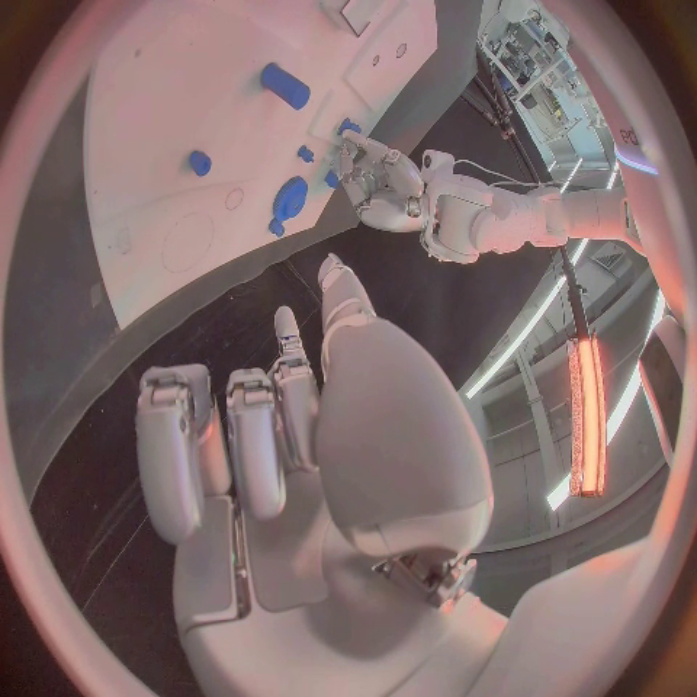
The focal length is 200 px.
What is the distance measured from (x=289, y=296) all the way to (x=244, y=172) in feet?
2.779

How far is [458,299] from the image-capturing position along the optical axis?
3.237 ft

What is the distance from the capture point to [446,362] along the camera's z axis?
1.150 meters

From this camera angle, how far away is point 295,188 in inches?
9.15

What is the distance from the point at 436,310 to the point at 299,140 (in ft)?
3.404

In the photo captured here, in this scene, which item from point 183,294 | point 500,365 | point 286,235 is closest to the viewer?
point 183,294

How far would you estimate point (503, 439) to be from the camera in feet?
6.501

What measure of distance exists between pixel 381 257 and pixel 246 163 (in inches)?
35.03

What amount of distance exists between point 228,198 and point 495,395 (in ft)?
9.553

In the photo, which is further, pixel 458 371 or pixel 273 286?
pixel 458 371

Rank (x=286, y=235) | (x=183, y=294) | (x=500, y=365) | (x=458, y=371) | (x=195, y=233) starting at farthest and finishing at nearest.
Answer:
(x=500, y=365) → (x=458, y=371) → (x=286, y=235) → (x=183, y=294) → (x=195, y=233)

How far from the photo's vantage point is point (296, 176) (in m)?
0.230

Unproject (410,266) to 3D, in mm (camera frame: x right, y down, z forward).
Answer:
(356, -345, 951)

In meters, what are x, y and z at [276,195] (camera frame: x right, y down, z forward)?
(-0.089, -0.168, 0.228)

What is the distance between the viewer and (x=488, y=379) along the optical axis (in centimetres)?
190.4

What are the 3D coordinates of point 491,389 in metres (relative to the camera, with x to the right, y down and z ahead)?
(1.947, 0.427, 2.088)

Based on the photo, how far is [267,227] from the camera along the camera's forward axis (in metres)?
0.268

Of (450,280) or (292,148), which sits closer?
(292,148)

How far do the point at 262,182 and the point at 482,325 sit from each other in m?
1.270

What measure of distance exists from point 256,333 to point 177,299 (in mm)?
621

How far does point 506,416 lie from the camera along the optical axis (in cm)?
200.7

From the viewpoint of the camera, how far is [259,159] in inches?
5.83

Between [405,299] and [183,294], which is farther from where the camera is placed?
[405,299]
